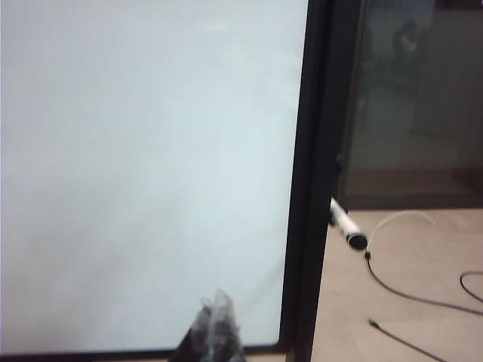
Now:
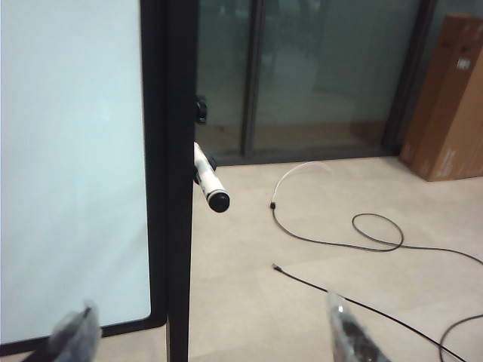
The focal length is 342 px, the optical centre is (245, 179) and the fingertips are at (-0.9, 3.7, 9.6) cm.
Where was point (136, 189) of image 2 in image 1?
[279, 229]
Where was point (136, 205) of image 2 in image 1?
[275, 242]
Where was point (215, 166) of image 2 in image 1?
[346, 211]
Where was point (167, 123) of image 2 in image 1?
[312, 176]
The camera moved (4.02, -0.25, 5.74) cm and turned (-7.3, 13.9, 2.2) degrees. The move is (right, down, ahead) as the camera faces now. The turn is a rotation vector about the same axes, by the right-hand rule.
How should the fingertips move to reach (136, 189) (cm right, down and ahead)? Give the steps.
Match in image 1: (279, 229)
Lens distortion: small
Corrected for the turn = (279, 229) rotated by (7.3, -13.9, -2.2) degrees = (197, 185)
Disparity in x = 197 − 136 = 61 px
Pixels from centre = 197 − 245 = -48 px
Depth = (focal length × move right − pixels from centre × move ahead) / disparity = (342 × 4.02 − (-48) × 5.74) / 61 = (1374.84 − (-275.52)) / 61 = 1650.36 / 61 = 27.1 cm
Right of the camera = (x − centre x) × depth / focal length = (136 − 245) × 27.1 / 342 = -8.6 cm
Down from the camera = (y − centre y) × depth / focal length = (189 − 179) × 27.1 / 342 = 0.8 cm
From the fingertips = (right, down, depth) − fingertips = (-8.6, 0.8, 27.1) − (-0.9, 3.7, 9.6) = (-7.7, -2.9, 17.5) cm
Is that point where the fingertips would close? no
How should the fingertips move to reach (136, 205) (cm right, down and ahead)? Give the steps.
Match in image 1: (275, 242)
Lens distortion: small
Corrected for the turn = (275, 242) rotated by (7.3, -13.9, -2.2) degrees = (193, 198)
Disparity in x = 193 − 136 = 57 px
Pixels from centre = 193 − 245 = -52 px
Depth = (focal length × move right − pixels from centre × move ahead) / disparity = (342 × 4.02 − (-52) × 5.74) / 57 = (1374.84 − (-298.48)) / 57 = 1673.32 / 57 = 29.4 cm
Right of the camera = (x − centre x) × depth / focal length = (136 − 245) × 29.4 / 342 = -9.4 cm
Down from the camera = (y − centre y) × depth / focal length = (205 − 179) × 29.4 / 342 = 2.2 cm
From the fingertips = (right, down, depth) − fingertips = (-9.4, 2.2, 29.4) − (-0.9, 3.7, 9.6) = (-8.5, -1.5, 19.8) cm
Is that point where the fingertips would close? no
